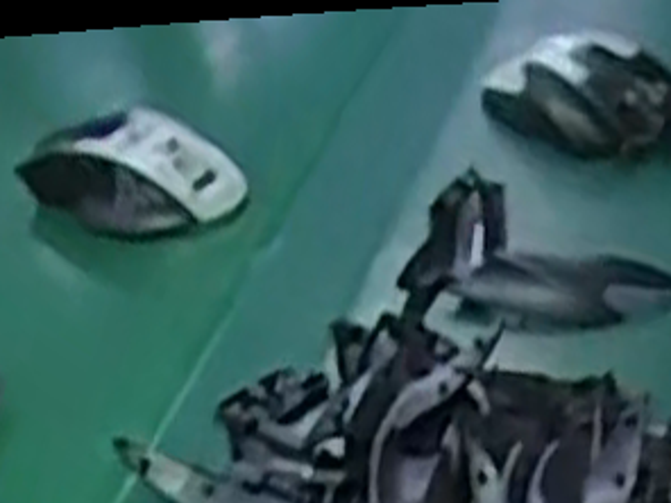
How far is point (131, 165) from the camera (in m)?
0.702
